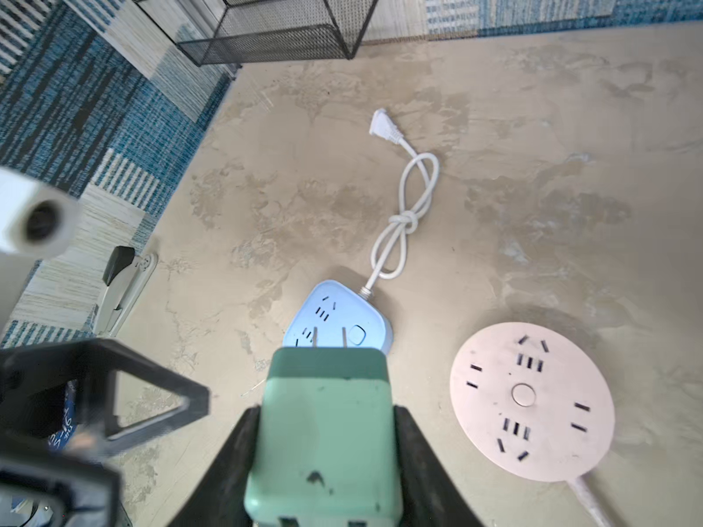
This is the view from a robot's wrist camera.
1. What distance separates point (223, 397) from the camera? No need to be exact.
Its depth is about 36 cm.
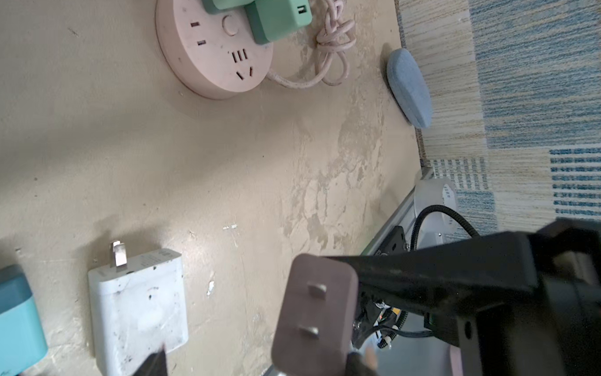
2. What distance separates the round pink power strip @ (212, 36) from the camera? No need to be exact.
Its depth is about 21 cm.
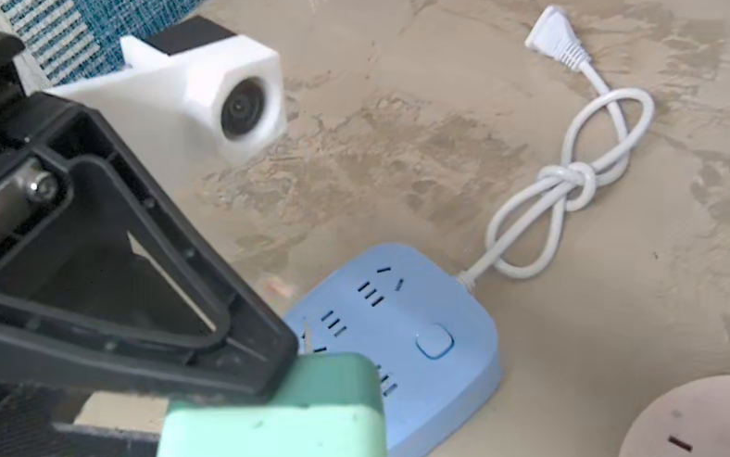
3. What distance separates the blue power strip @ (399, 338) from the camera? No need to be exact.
Its depth is about 32 cm.
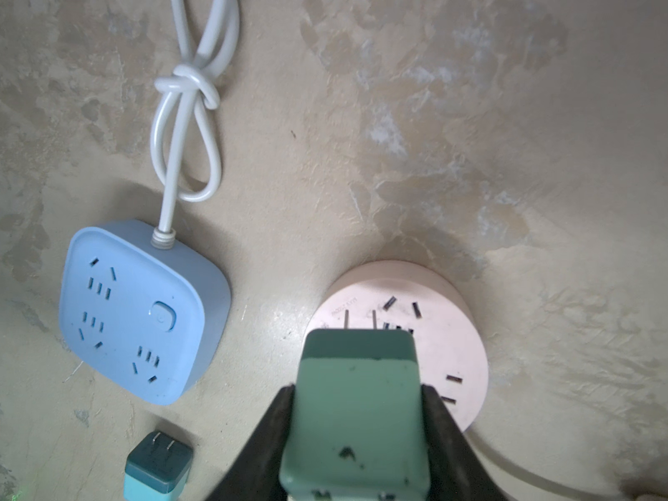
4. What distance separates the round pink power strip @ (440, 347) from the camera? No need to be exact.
Its depth is about 14 cm.
